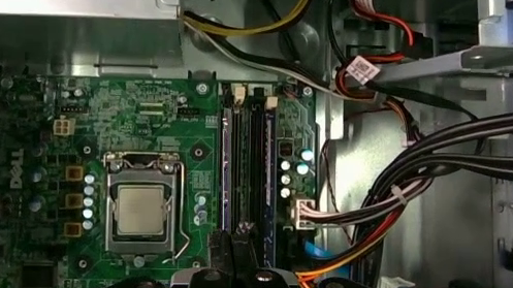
The z-distance from the camera to the CPU socket is 0.270 m.
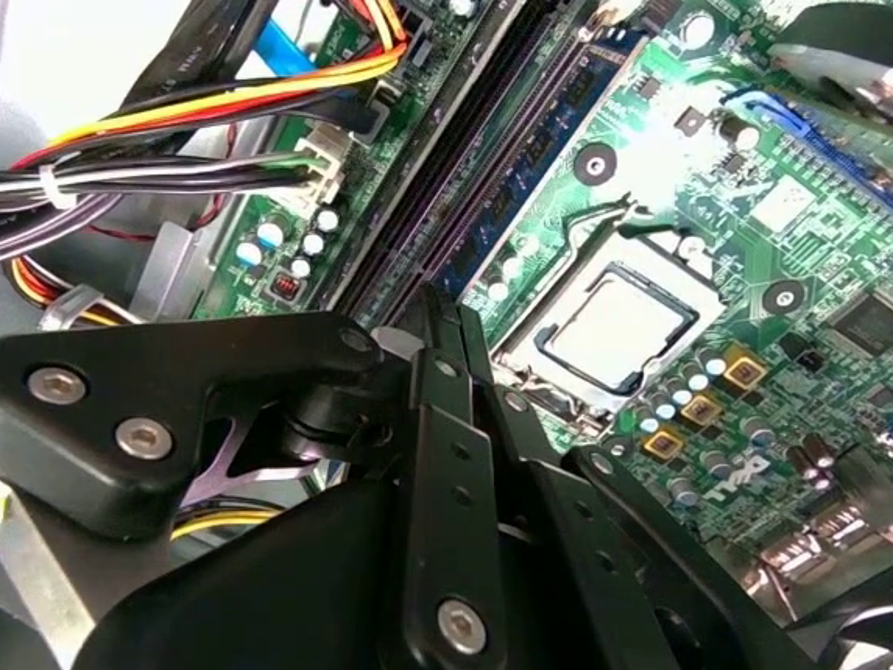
The z-distance from the camera to the silver processor socket is 0.189 m.
